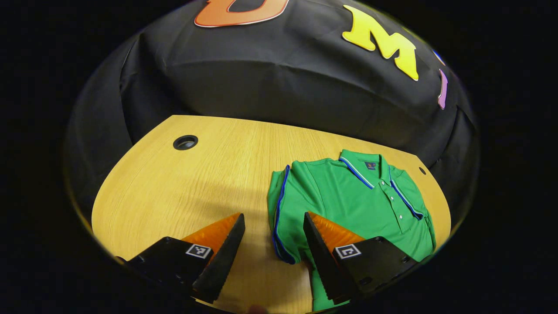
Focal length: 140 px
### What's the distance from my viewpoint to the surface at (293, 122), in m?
0.38 metres

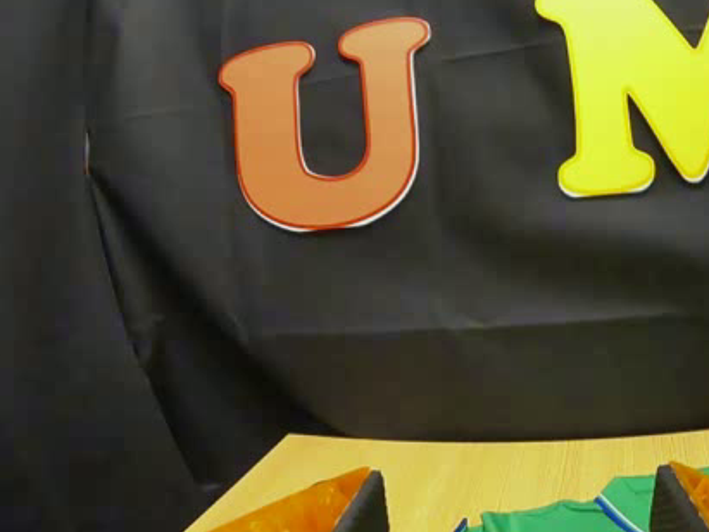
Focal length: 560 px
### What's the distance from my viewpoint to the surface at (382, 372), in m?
0.73 metres

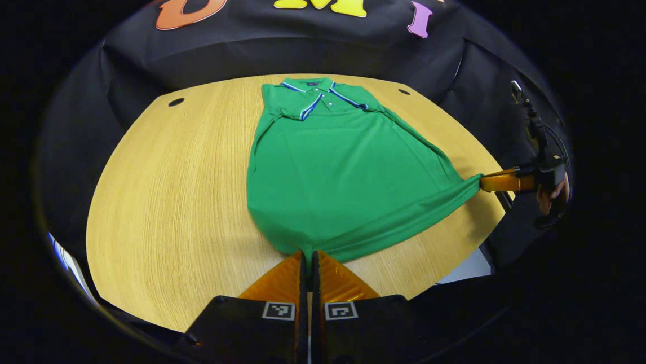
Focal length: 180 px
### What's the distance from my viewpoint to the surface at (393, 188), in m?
0.25 metres

